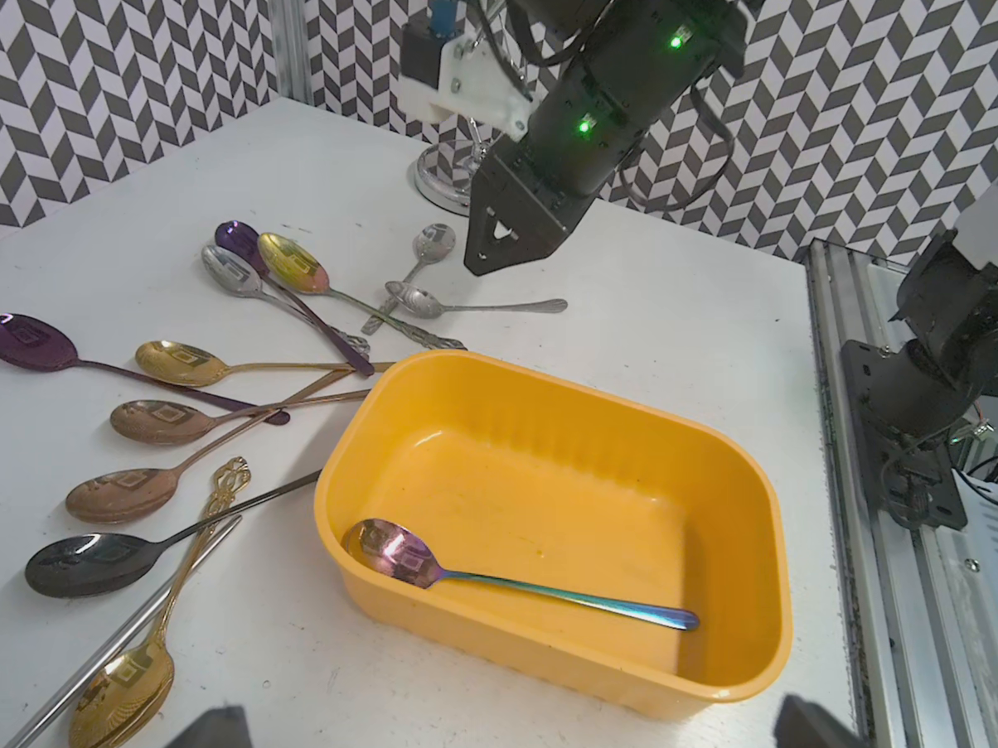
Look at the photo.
(1) Which way, and how far, should the hand shift sideways to be centered on the black spoon at (84, 564)?
Solution: left: 19.9 cm
(2) Which way, and how far, should the hand shift sideways to be centered on the gold spoon at (129, 688)?
Solution: left: 16.0 cm
(3) Which way, and how far, should the hand shift sideways to be centered on the storage box at (554, 484)?
Solution: right: 5.3 cm
(4) how far forward must the claw go to be level with the gold spoon at (129, 688)
Solution: 10.8 cm
(5) Along the gripper's pointing direction, would the black spoon at (84, 564) lie beyond a 30 cm advance?
Solution: no
